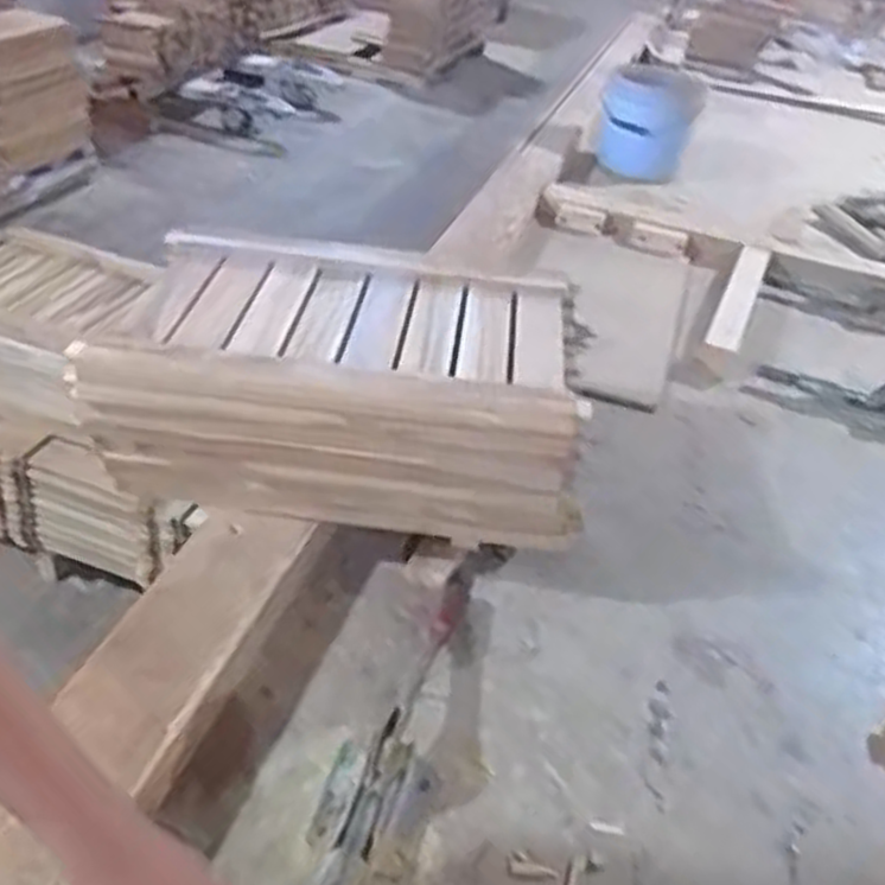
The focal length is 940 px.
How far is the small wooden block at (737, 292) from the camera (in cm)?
159.8
